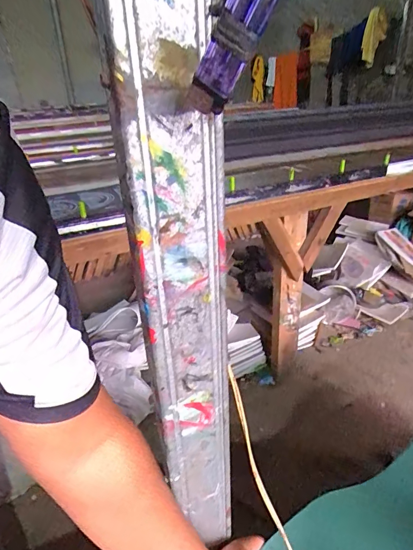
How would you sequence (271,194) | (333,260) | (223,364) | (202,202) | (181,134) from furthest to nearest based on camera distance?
1. (333,260)
2. (271,194)
3. (223,364)
4. (202,202)
5. (181,134)

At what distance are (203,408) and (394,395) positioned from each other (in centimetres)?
118.2

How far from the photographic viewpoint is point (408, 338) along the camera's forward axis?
152.3cm

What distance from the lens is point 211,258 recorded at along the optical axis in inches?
12.72

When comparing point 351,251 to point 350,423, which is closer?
point 350,423

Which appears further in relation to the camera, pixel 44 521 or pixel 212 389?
pixel 44 521

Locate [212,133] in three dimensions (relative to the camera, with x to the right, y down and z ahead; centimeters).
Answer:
(0.5, -10.4, 28.2)

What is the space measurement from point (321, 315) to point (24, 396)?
4.783 feet

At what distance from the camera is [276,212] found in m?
1.083

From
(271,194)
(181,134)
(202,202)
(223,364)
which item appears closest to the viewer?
(181,134)

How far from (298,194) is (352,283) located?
91.7 centimetres

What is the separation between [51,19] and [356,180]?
42.36 inches

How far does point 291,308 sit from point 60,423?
1.111m

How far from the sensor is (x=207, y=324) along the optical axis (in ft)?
1.152

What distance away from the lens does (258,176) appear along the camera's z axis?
1299 mm

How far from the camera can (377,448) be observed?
4.118 ft

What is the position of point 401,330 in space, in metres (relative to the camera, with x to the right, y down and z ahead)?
(0.843, 0.242, 1.601)

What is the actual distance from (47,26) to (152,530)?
46.1 cm

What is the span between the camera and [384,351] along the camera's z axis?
57.30 inches

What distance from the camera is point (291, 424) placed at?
1.406 metres

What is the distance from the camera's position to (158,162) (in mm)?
271

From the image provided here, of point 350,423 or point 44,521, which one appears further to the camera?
point 350,423

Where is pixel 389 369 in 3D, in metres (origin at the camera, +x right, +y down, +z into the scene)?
(0.680, 0.354, 1.376)
